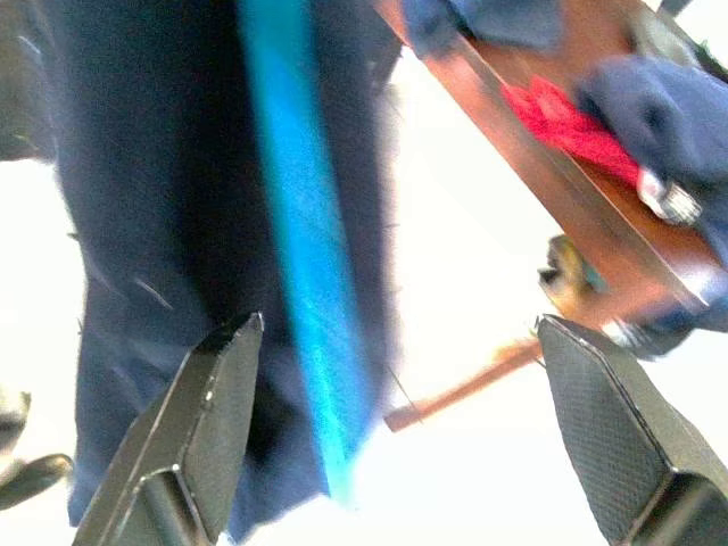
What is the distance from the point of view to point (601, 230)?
19.14 inches

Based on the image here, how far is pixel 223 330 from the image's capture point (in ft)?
0.30

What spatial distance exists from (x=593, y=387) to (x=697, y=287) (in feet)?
1.45

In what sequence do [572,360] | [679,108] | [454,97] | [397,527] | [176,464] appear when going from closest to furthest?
[176,464]
[572,360]
[679,108]
[454,97]
[397,527]

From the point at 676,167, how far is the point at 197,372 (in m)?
0.49

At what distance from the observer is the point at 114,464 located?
6.5 cm

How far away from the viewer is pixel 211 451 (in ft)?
0.25

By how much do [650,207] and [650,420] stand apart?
0.47m

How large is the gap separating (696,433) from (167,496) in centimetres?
7.9

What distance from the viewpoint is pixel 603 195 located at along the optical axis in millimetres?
467

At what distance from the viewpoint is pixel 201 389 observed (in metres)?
0.08

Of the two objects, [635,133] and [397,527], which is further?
[397,527]

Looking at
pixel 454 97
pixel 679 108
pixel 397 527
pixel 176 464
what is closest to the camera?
pixel 176 464

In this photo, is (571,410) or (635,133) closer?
(571,410)

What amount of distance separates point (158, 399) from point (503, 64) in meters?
0.57

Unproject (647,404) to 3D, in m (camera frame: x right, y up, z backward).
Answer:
(0.046, -0.023, -0.074)

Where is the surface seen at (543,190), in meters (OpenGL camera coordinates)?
(0.212, 0.086, -0.537)

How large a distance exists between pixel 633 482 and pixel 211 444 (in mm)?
68

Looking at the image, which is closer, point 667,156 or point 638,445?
point 638,445

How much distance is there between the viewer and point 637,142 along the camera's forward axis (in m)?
0.44

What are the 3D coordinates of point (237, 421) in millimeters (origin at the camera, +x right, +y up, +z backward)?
(-24, -30, -89)

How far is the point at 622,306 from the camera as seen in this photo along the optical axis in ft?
1.65

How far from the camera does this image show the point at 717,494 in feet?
0.21
